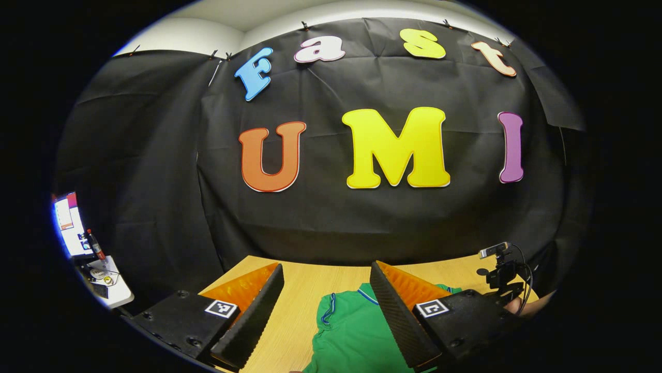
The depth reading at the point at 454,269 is 39.7 centimeters.
